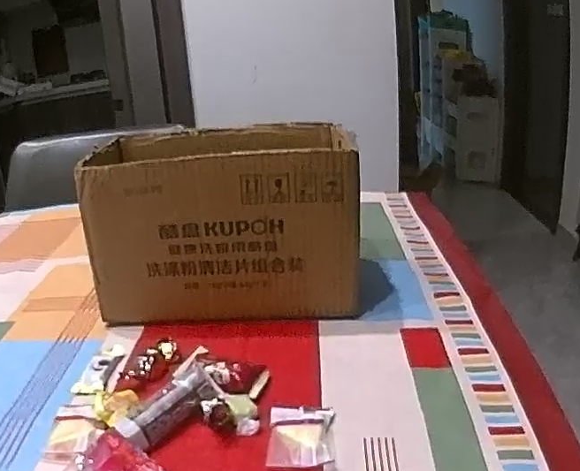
### what is distance of pixel (467, 147) to the camera
Use centimeters. Number only.
368

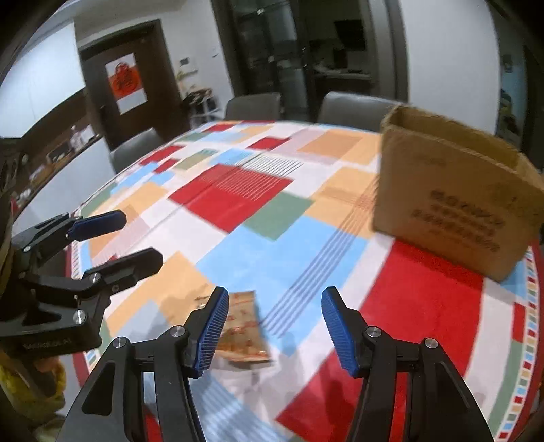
### what is distance of pixel (273, 237) to the camera
Use centimeters. Number only.
30

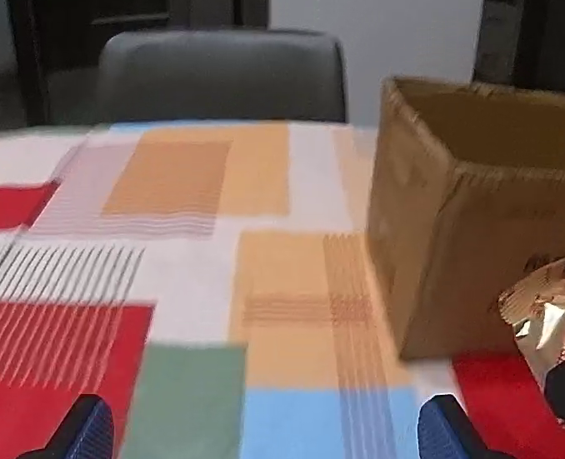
### what is distance of pixel (257, 287) to the camera
Use centimeters. Number only.
41

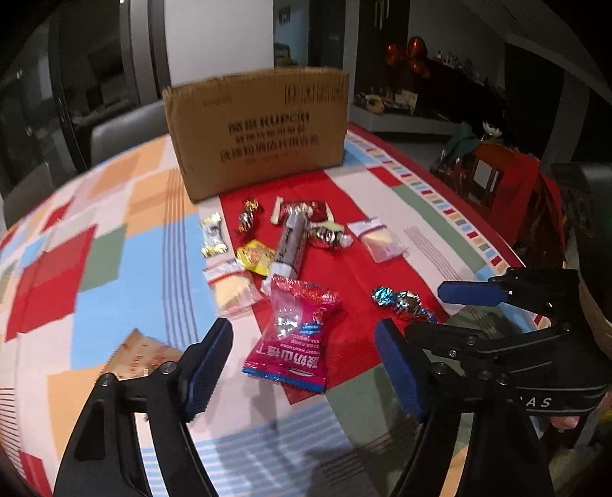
### what is distance of pixel (337, 381) to the camera
Use centimeters. Number only.
15

